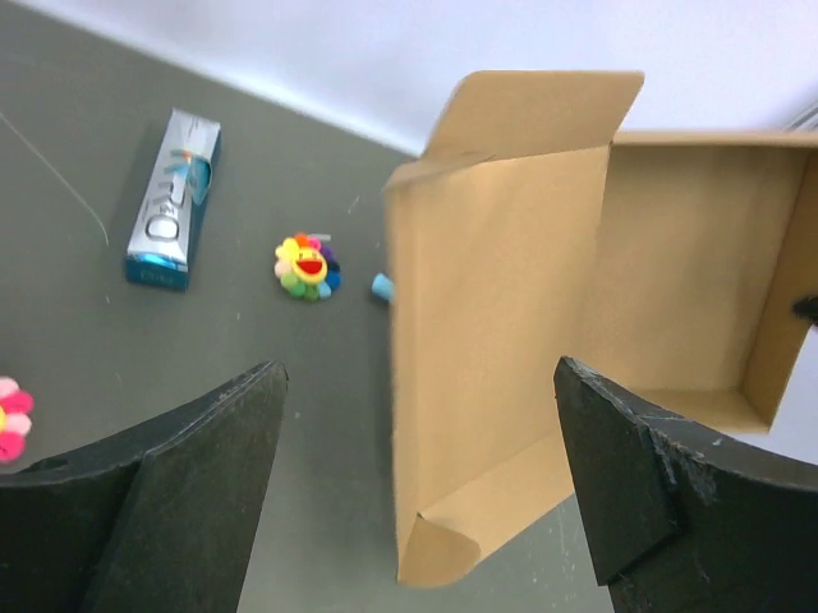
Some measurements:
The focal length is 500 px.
Operator: How far off is the box at (660, 273) from whoever took this picture? A rough figure will do. Spell it out.
Robot: four hundred fifty-eight millimetres
Operator: How far off is the flower toy at (308, 271) from whoever took this picture? A rough figure will do. Spell it out.
Robot: five hundred six millimetres
Operator: The flower toy at (308, 271): how wide? A rough figure will do. Spell it out.
Robot: seventy-one millimetres
Operator: The flower toy at (308, 271) to the box at (660, 273), how far? A rough figure will do. Spell it out.
Robot: three hundred thirty-seven millimetres
